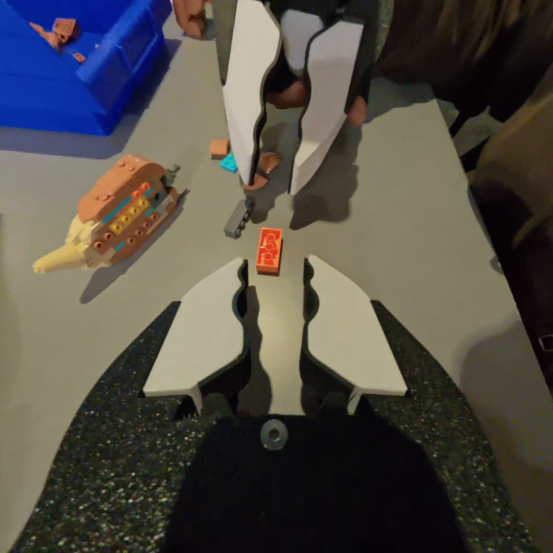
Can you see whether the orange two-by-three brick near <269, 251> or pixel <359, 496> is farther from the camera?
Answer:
orange two-by-three brick near <269, 251>
